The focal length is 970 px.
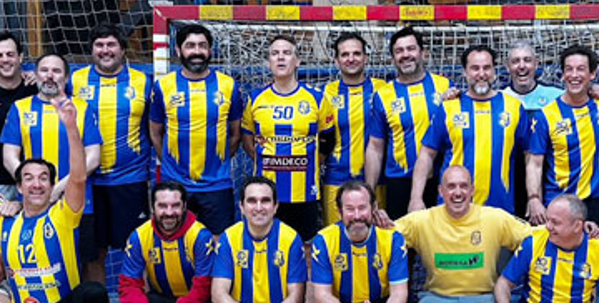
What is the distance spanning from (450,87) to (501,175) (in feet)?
2.13

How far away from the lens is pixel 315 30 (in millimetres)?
7832

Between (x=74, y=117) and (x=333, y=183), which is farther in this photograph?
(x=333, y=183)

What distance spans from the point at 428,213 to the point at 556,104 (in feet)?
3.71

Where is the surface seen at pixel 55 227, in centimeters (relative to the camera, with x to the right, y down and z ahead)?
(-137, 43, 563)

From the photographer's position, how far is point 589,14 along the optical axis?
6.52 meters

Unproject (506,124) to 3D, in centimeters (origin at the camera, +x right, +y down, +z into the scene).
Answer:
(126, -17, 586)

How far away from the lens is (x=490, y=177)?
232 inches

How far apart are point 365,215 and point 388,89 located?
45.7 inches

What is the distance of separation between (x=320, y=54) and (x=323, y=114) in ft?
6.10

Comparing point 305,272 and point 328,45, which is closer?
point 305,272

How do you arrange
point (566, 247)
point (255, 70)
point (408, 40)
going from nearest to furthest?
point (566, 247) → point (408, 40) → point (255, 70)

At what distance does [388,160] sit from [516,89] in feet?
3.04

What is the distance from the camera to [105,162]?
20.6ft

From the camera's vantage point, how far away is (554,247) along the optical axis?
5148mm

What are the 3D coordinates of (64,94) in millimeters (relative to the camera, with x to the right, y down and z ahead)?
(-1436, -347, 6152)

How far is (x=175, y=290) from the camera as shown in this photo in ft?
18.8

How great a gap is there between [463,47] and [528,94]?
7.48 ft

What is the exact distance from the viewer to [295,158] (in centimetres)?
612

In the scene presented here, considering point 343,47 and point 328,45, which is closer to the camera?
point 343,47

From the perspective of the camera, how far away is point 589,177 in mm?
5832

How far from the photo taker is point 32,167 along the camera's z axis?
18.2 ft

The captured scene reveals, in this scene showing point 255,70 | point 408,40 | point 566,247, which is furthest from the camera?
point 255,70
